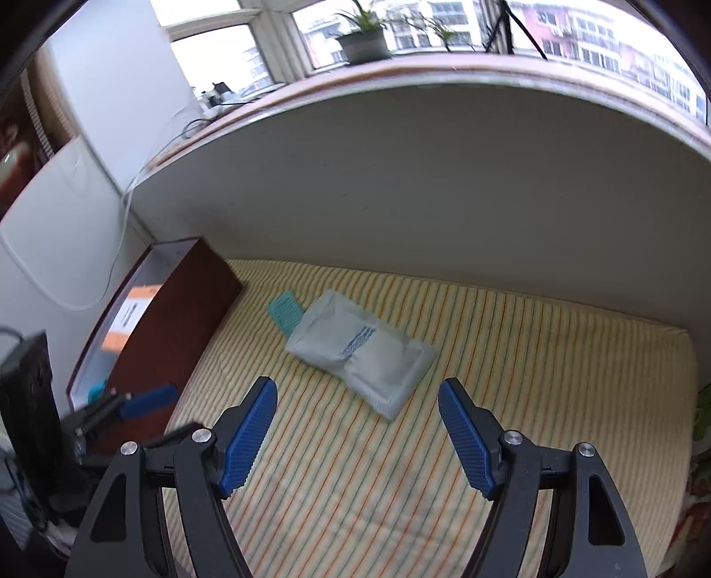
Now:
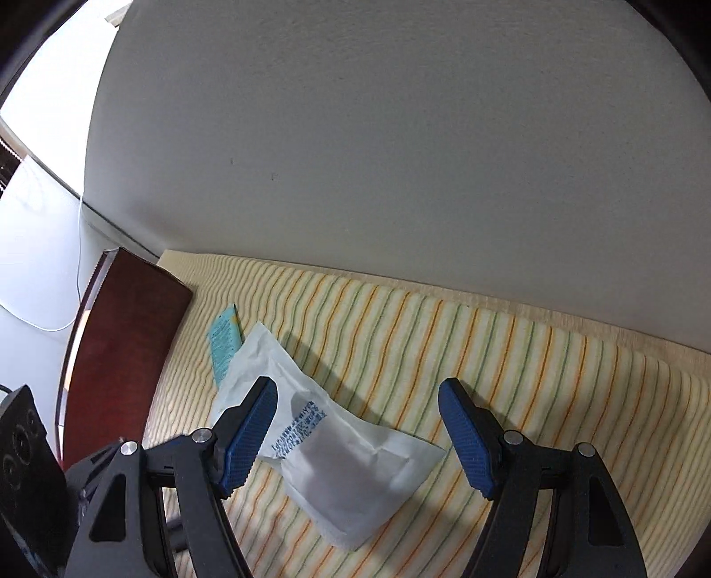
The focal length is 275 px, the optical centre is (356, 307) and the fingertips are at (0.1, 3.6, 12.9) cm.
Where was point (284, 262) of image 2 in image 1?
[334, 266]
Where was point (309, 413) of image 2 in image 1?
[365, 327]
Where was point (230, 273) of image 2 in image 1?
[284, 272]
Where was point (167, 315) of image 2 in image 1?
[220, 299]
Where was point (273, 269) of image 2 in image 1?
[325, 269]
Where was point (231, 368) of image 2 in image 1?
[305, 315]
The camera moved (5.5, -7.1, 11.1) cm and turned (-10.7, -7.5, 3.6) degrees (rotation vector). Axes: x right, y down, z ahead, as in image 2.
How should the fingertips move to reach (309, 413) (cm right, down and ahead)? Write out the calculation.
In image 1: (365, 327)
Lens distortion: small
Corrected for the turn = (365, 327) rotated by (10.7, 7.5, -3.6) degrees = (401, 274)
Disparity in y = 274 - 413 = -139 px
Pixels from centre = 274 - 307 = -33 px
Depth = (focal length × move down - pixels from centre × move ahead) / disparity = (275 × (-7.1) - (-33) × 11.1) / (-139) = (-1952.5 - (-366.3)) / (-139) = -1586.2 / (-139) = 11.4 cm
Right of the camera ≈ -2.0 cm
Down from the camera ≈ 4.7 cm
From the fingertips = (right, down, depth) - fingertips = (-2.0, 4.7, 11.4) - (0.1, 3.6, 12.9) = (-2.1, 1.1, -1.5) cm
Between the fingers? maybe
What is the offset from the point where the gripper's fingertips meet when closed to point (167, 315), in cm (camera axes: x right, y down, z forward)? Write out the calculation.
In image 1: (220, 299)
Lens distortion: too large to triangulate
Depth ≈ 23.1 cm
Right of the camera ≈ -19.1 cm
Down from the camera ≈ 0.7 cm
From the fingertips = (right, down, depth) - fingertips = (-19.1, 0.7, 23.1) - (0.1, 3.6, 12.9) = (-19.2, -2.9, 10.2) cm
Between the fingers? no
